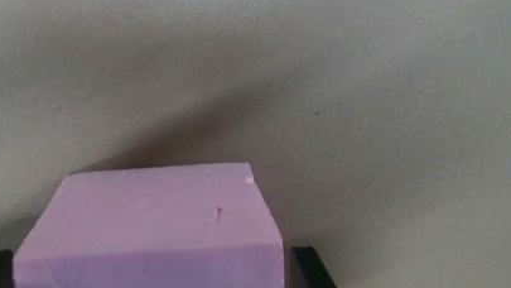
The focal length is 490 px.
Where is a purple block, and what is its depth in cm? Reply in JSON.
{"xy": [150, 269], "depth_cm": 11.8}
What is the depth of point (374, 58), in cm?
16.5
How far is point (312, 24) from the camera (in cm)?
16.3
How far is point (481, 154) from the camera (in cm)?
17.1
